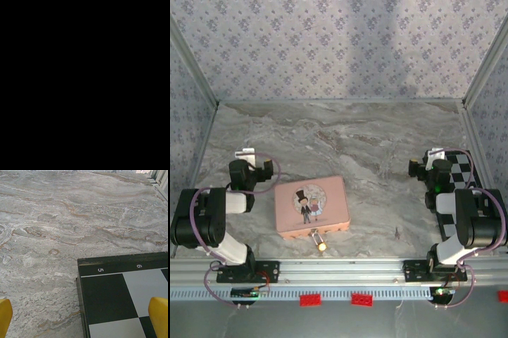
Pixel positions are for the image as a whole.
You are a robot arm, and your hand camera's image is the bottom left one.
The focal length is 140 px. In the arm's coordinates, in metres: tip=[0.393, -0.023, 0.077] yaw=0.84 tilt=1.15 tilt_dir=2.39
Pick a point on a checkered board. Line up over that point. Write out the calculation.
Checkered board: at (125, 299)
Where the gripper would land: (78, 326)
Offset right in the image: about 0.037 m
Offset up in the image: about 0.012 m
Image right, in the arm's axes = (cos(yaw), sin(yaw)) = (cos(0.84), sin(0.84)) = (0.667, 0.745)
Image up, in the arm's axes = (-sin(yaw), cos(yaw)) = (-0.745, 0.667)
Move = offset right * image right + offset up * image up = 0.037 * (0.667, 0.745) + 0.012 * (-0.745, 0.667) = (0.016, 0.036) m
New position = tip + move = (0.393, -0.023) + (0.016, 0.036) = (0.409, 0.013) m
Distance to move = sqrt(0.016^2 + 0.036^2) = 0.039 m
Lined up before moving (within 0.02 m)? 0.039 >= 0.02, so no
